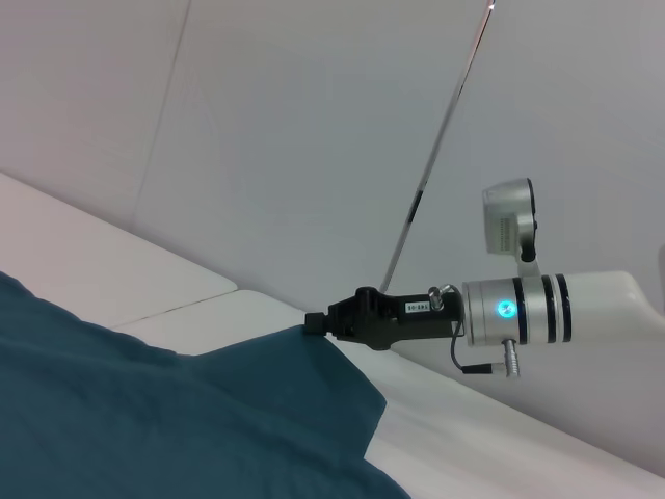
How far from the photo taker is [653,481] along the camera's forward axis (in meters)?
0.677

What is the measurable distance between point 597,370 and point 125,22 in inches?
29.97

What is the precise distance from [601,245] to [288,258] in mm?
383

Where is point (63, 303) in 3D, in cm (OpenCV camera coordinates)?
(-25.6, 4.8, 62.5)

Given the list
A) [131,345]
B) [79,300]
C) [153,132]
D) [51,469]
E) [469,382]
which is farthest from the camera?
[153,132]

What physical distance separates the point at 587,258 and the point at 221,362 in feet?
1.402

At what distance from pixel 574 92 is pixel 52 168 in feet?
2.403

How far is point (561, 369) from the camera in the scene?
0.742 meters

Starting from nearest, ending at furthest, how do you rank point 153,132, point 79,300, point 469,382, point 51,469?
point 51,469 → point 79,300 → point 469,382 → point 153,132

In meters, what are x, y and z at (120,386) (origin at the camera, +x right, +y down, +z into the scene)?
(-0.158, 0.102, 0.489)

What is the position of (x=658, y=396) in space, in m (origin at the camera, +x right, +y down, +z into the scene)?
(0.369, 0.159, 0.710)

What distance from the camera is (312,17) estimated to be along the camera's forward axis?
31.32 inches

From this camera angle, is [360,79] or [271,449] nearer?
[271,449]

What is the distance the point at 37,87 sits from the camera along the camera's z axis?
0.948 m

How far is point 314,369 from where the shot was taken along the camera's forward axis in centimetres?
57.9

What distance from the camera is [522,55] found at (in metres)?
0.713

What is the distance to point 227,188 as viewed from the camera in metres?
0.869

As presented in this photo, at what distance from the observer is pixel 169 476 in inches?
16.23

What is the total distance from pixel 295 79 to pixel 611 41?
0.367 metres

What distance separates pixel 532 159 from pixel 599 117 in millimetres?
79

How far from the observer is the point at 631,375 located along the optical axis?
71.7cm

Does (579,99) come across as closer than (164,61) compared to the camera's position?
Yes

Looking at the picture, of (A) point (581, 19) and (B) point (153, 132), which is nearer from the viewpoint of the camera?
(A) point (581, 19)
